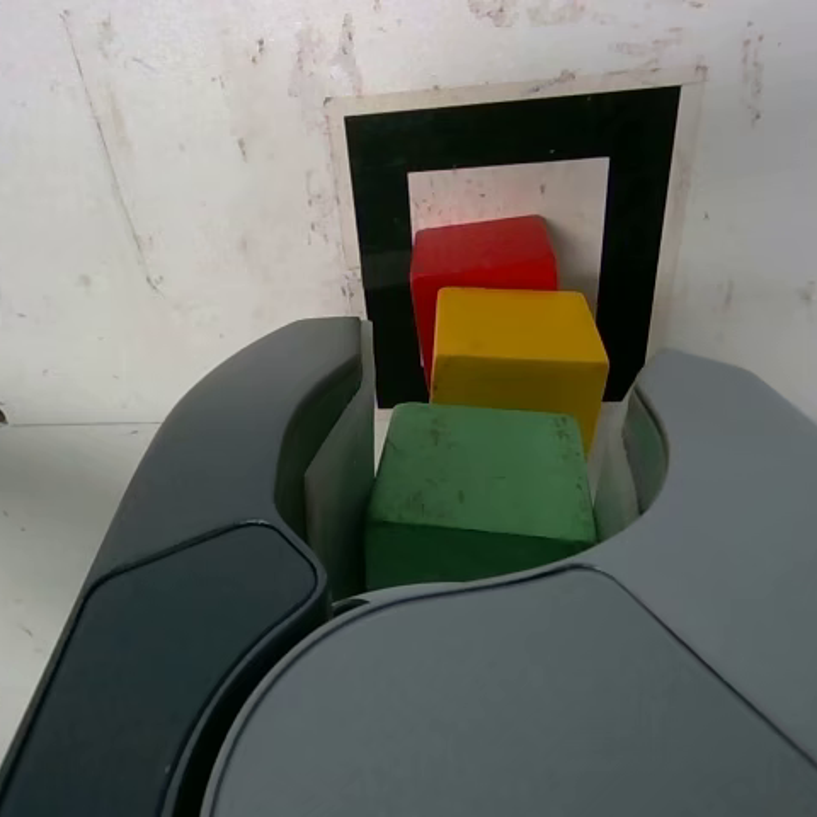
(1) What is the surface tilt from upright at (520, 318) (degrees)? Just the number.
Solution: 1
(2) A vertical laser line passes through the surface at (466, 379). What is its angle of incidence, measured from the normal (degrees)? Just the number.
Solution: 5
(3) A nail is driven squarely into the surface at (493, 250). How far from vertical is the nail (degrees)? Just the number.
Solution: 88
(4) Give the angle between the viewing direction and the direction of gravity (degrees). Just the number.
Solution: 33
